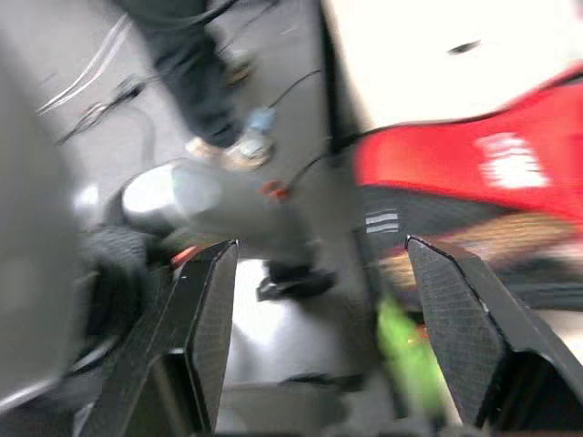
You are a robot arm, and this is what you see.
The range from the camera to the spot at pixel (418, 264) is 4.1 inches.
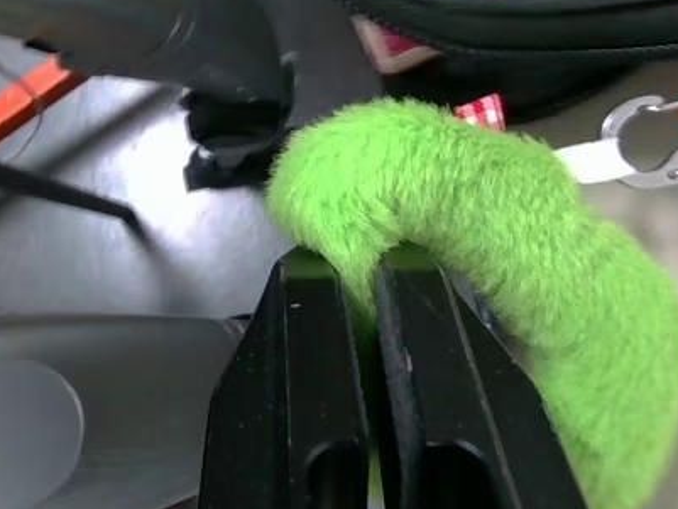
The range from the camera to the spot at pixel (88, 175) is 37.3 inches.
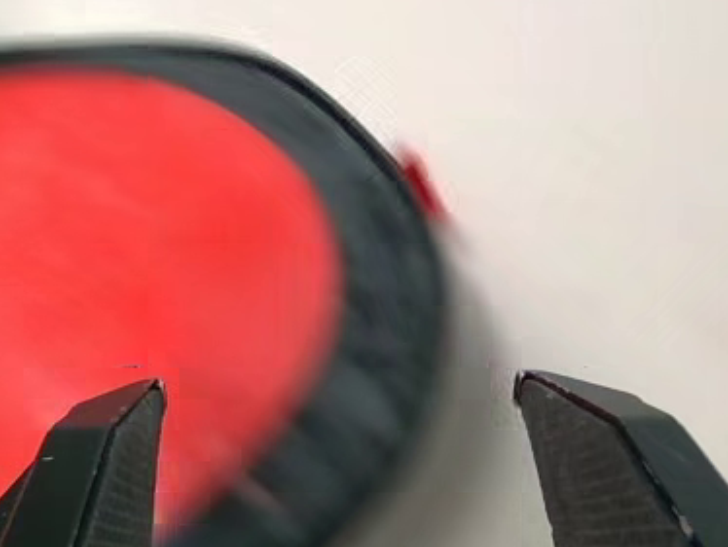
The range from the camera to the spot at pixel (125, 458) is 3.0 inches.
